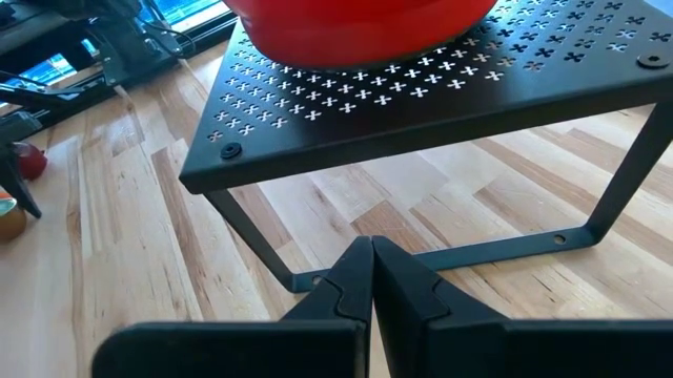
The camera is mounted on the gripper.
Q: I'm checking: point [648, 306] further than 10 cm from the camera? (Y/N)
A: Y
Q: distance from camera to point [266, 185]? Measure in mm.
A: It's about 330 mm away.
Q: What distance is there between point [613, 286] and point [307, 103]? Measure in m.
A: The distance is about 0.210 m.
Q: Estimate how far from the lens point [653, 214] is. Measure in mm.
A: The camera is 226 mm from point [653, 214].
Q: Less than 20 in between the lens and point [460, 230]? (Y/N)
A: Y
